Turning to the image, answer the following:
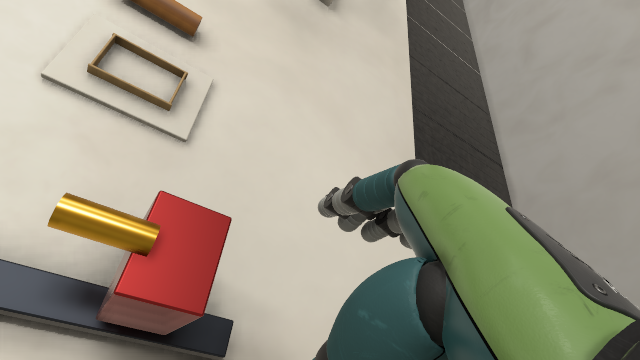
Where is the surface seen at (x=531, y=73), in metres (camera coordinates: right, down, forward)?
(1.833, -0.923, 3.070)

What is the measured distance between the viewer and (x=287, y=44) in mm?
658

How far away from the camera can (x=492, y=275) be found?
0.263ft

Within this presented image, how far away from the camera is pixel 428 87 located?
9.132ft

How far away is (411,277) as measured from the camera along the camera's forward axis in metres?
0.095

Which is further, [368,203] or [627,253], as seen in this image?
[627,253]

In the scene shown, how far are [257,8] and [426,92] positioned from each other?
229.9cm

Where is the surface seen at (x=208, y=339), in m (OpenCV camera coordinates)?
(-0.107, 0.153, 0.339)

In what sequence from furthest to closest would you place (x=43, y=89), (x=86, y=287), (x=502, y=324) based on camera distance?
(x=43, y=89)
(x=86, y=287)
(x=502, y=324)

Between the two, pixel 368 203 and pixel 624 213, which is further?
pixel 624 213

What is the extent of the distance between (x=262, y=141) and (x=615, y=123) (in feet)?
8.916

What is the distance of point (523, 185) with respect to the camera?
2.692 meters

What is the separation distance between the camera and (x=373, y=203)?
0.164 meters

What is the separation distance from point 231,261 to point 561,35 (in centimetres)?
357.2

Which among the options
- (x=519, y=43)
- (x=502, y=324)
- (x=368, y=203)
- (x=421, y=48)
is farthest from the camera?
(x=519, y=43)

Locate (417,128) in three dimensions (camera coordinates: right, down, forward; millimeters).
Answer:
(661, -349, 2401)

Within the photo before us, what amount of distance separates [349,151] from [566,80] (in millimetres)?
2920

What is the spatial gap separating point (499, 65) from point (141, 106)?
3.740 meters

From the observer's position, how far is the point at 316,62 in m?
0.685

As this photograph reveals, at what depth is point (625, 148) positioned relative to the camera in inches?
86.78

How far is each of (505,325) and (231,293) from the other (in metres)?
0.365

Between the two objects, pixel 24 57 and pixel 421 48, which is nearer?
pixel 24 57

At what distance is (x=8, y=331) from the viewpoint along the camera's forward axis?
0.282m
